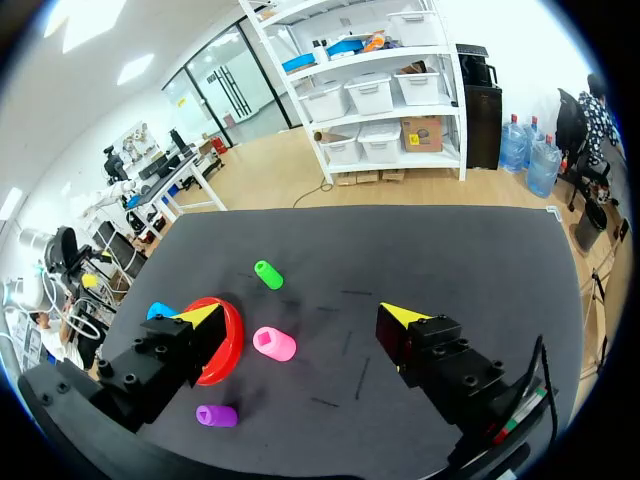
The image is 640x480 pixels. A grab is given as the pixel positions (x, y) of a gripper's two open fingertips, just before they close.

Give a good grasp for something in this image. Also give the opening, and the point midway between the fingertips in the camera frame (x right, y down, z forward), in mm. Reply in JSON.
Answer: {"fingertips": [[267, 363], [285, 326]], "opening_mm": 58, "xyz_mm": [-42, 148, 252]}

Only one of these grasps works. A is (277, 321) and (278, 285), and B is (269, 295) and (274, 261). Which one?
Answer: B

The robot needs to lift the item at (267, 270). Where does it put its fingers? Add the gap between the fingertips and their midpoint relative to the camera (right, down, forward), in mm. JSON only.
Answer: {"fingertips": [[261, 287], [281, 268]], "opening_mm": 46, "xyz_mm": [-60, 72, 340]}

